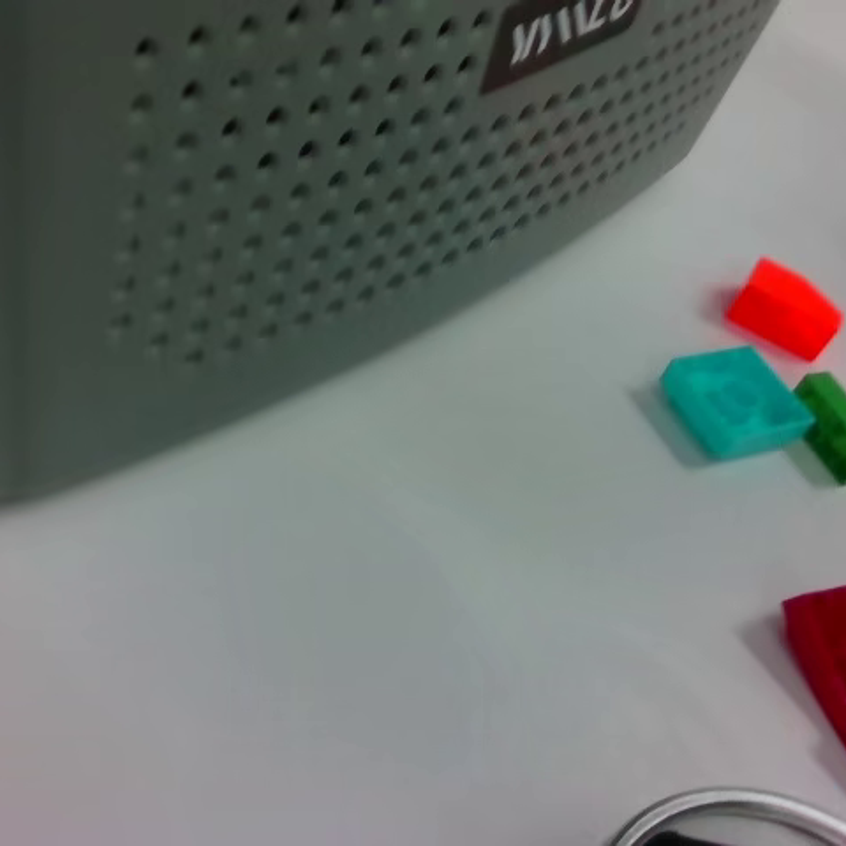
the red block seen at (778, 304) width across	0.031 meters
